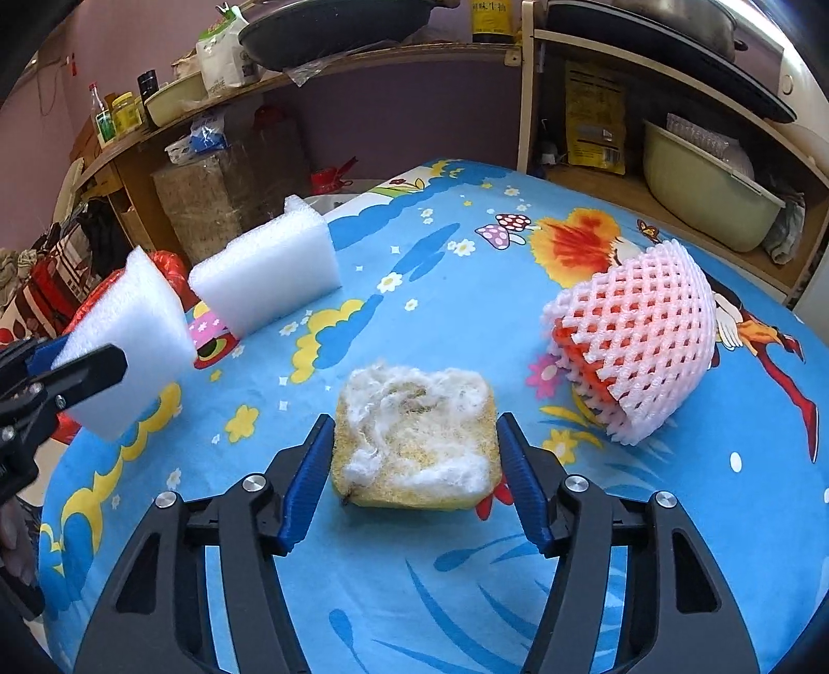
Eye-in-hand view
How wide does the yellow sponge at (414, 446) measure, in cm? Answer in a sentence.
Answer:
The yellow sponge at (414, 446) is roughly 6.0cm across.
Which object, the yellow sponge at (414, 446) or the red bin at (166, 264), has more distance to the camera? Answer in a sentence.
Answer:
Comparing how far the yellow sponge at (414, 446) and the red bin at (166, 264) are from the camera, the farther is the red bin.
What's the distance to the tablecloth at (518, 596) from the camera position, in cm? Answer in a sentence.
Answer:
The tablecloth at (518, 596) sits 9.1cm from the camera.
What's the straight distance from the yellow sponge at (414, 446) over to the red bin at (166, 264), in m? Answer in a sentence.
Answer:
A string stretched from the yellow sponge at (414, 446) to the red bin at (166, 264) would measure 0.370m.
